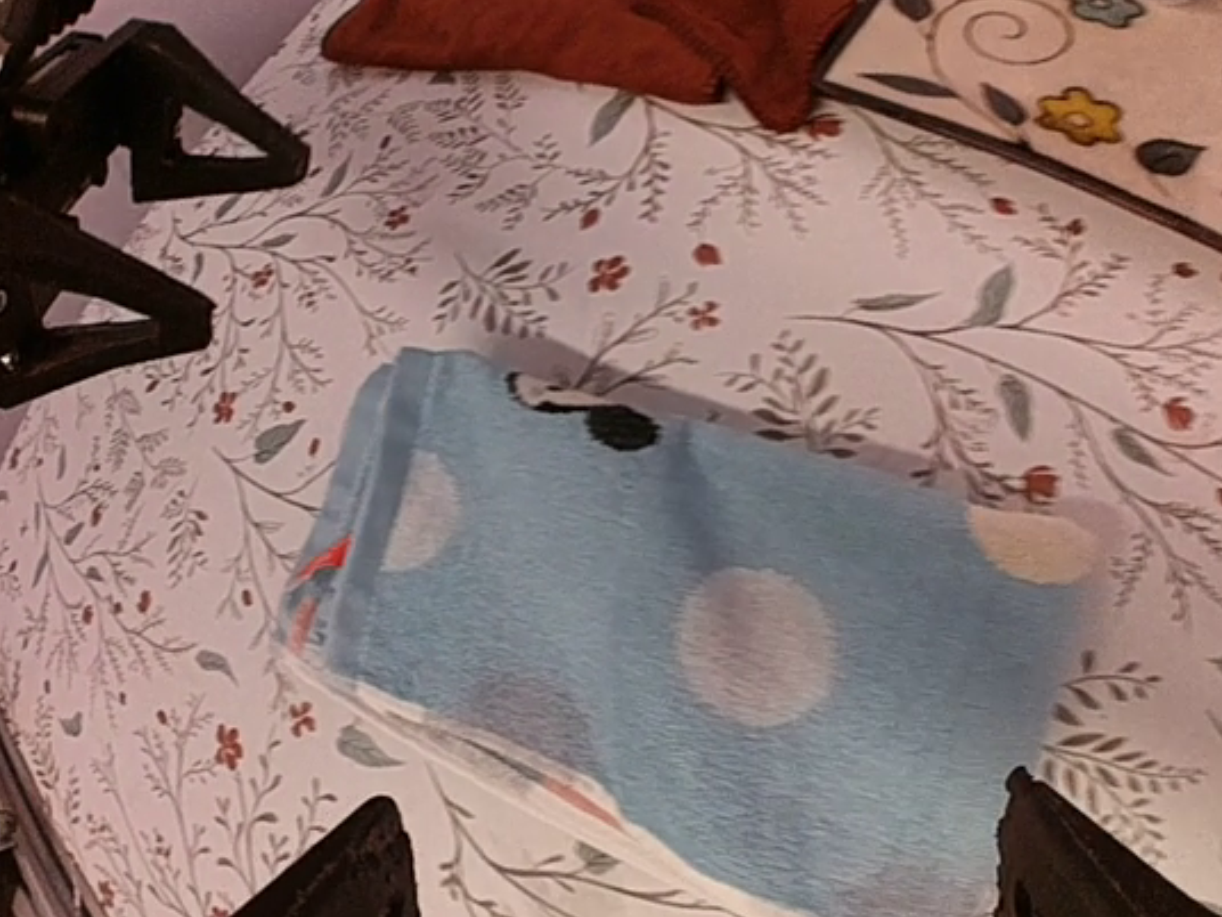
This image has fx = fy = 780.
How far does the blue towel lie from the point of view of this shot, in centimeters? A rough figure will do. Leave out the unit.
21

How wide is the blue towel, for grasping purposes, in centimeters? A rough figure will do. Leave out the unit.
11

